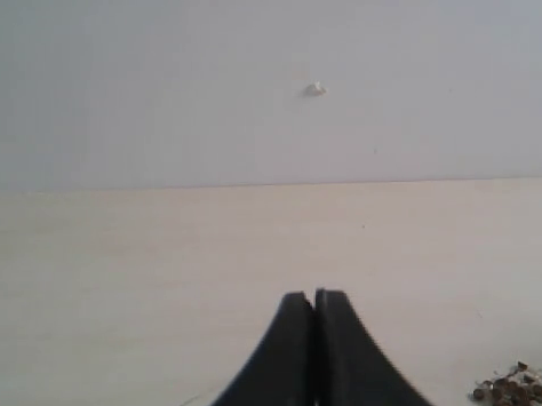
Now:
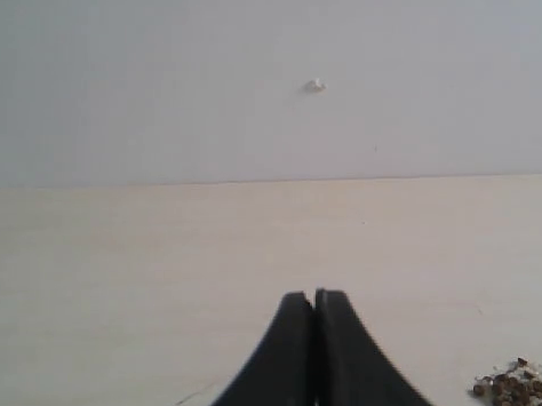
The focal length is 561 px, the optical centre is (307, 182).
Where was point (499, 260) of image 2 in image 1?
[499, 263]
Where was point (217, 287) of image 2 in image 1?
[218, 291]
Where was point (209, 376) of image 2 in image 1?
[210, 380]
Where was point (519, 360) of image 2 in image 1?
[519, 364]
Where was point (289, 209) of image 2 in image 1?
[290, 213]
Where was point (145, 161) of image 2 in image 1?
[146, 164]
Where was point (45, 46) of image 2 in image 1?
[46, 49]
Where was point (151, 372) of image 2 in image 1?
[151, 376]
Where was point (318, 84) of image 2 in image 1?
[318, 87]
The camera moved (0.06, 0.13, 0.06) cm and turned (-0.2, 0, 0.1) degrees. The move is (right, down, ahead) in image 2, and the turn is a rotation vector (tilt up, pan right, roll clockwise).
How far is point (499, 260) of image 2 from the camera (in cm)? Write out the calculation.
Same point in image 1: (499, 263)
Lens distortion: small
Without the rotation = (499, 263) rotated by (0.2, 0, -0.1) degrees = (499, 261)
Disparity in y = 261 - 260 = 1 px, too small to triangulate
Depth: about 56.3 cm
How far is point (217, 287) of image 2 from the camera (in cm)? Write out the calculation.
Same point in image 1: (218, 291)
Lens distortion: small
Without the rotation = (218, 291) rotated by (0.2, 0, -0.1) degrees = (218, 289)
Disparity in y = 289 - 287 = 2 px, too small to triangulate
Depth: about 50.0 cm
